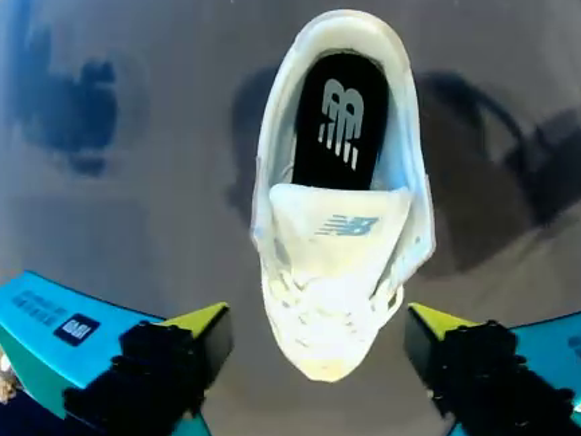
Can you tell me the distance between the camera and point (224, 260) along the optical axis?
0.272 meters

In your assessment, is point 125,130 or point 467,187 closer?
point 467,187

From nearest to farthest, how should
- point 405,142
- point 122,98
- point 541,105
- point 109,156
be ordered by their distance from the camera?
point 405,142
point 541,105
point 122,98
point 109,156

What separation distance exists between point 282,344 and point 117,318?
230 millimetres

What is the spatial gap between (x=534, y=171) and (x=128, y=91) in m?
0.421

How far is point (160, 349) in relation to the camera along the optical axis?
67mm

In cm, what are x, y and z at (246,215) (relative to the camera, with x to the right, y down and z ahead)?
(-4.0, -0.2, 25.5)

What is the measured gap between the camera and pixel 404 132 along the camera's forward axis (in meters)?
0.136

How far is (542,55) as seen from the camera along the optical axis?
0.531 feet

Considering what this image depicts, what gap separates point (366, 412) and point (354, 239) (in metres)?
0.314

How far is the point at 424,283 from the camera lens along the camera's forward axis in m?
0.247

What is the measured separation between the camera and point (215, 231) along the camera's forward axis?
264mm

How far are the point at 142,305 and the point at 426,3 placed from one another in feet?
1.464

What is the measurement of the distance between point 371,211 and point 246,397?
0.335m

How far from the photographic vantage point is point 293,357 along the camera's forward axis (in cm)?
21.7

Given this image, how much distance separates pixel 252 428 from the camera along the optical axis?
1.164 feet

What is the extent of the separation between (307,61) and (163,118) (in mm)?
175

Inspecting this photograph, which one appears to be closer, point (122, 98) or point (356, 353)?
point (356, 353)

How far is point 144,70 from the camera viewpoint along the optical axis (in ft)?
0.760

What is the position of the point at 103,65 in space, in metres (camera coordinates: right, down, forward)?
(-0.218, -0.166, 0.236)

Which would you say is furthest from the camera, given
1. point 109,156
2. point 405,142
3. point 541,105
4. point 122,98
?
point 109,156

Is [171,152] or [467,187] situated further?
[171,152]

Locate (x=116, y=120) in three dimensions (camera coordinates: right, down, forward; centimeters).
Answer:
(-19.1, -10.0, 25.1)
